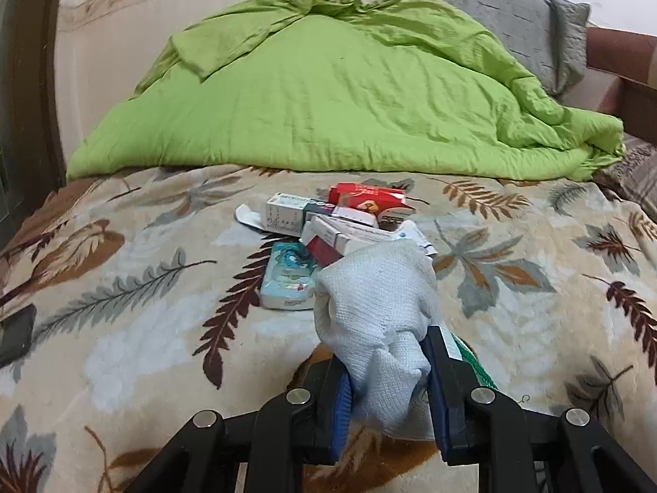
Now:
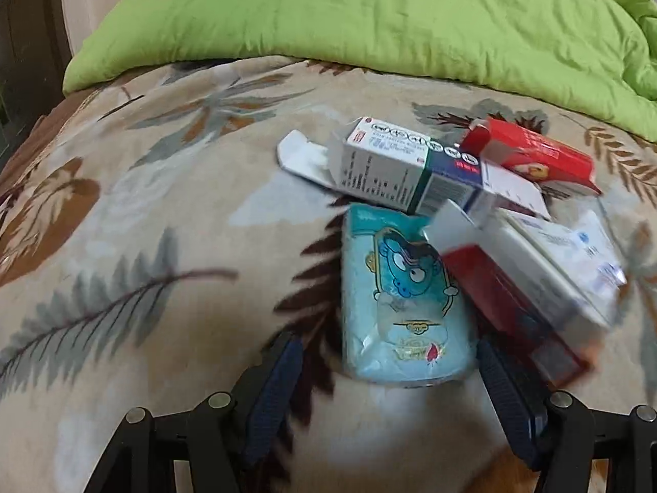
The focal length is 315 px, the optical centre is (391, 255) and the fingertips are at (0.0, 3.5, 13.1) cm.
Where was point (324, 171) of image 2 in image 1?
[259, 223]
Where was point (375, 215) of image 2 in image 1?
[286, 243]
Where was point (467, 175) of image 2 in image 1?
[324, 210]
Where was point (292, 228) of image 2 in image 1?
[243, 247]
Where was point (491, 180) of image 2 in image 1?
[338, 211]
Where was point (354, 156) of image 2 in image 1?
[271, 209]
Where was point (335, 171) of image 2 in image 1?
[264, 220]
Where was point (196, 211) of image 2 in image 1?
[193, 240]
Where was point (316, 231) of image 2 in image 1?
[255, 248]
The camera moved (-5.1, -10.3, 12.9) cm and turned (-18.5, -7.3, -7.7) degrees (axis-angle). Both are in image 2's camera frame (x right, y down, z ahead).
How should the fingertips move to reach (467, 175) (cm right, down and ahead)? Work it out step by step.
Same point in image 1: (324, 210)
Lens distortion: small
With the camera's turn undone = (324, 210) rotated by (18.5, 7.3, 7.7) degrees = (375, 92)
Disparity in x = 375 - 467 = -92 px
Pixels from centre = 375 - 391 = -16 px
Depth = (focal length · move right - pixels from centre · move ahead) / disparity = (315 · (-5.1) - (-16) · 12.9) / (-92) = (-1606.5 - (-206.4)) / (-92) = -1400.1 / (-92) = 15.2 cm
Right of the camera ≈ 3.8 cm
Down from the camera ≈ -4.0 cm
From the fingertips = (right, down, depth) - fingertips = (3.8, -4.0, 15.2) - (0.0, 3.5, 13.1) = (3.8, -7.5, 2.1) cm
Between the fingers? no
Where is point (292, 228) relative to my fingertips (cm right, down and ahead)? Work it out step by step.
Same point in image 1: (243, 247)
Lens distortion: small
With the camera's turn undone = (243, 247) rotated by (18.5, 7.3, 7.7) degrees = (290, 126)
Disparity in y = 126 - 228 = -102 px
Pixels from centre = 126 - 255 = -129 px
Depth = (focal length · move down - pixels from centre · move ahead) / disparity = (315 · (-10.3) - (-129) · 12.9) / (-102) = (-3244.5 - (-1664.1)) / (-102) = -1580.4 / (-102) = 15.5 cm
Right of the camera ≈ -5.1 cm
Down from the camera ≈ -1.4 cm
From the fingertips = (right, down, depth) - fingertips = (-5.1, -1.4, 15.5) - (0.0, 3.5, 13.1) = (-5.1, -4.9, 2.4) cm
Between the fingers? no
